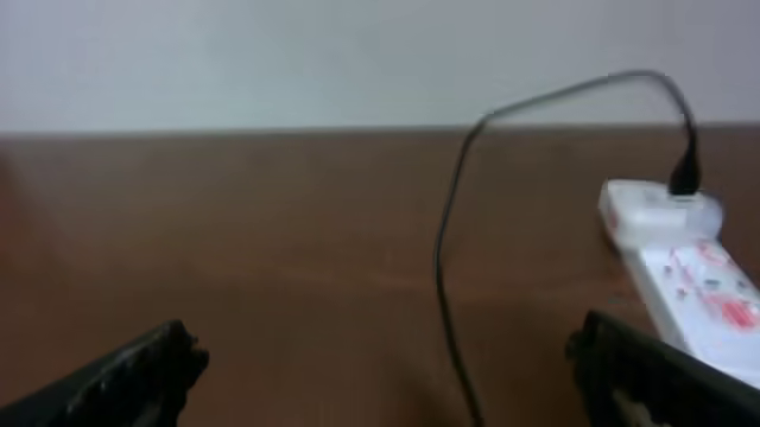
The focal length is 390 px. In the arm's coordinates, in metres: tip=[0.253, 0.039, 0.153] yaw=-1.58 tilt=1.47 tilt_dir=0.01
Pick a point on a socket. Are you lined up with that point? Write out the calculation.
Socket: at (689, 261)
Spot straight below the gripper: below the picture
Offset right in the picture ≈ 0.213 m
Offset up in the picture ≈ 0.159 m
Picture right, in the arm's axes = (cos(yaw), sin(yaw)) = (cos(-1.58), sin(-1.58)) = (-0.009, -1.000)
Picture up, in the arm's axes = (-sin(yaw), cos(yaw)) = (1.000, -0.009)
Move = offset right · picture right + offset up · picture up = 0.213 · (-0.009, -1.000) + 0.159 · (1.000, -0.009) = (0.157, -0.214) m
New position = tip + move = (0.253, 0.039) + (0.157, -0.214) = (0.410, -0.175) m
Distance to move = √(0.157² + (-0.214)²) = 0.265 m
Lined up (within 0.02 m)? 0.265 ≥ 0.02, so no
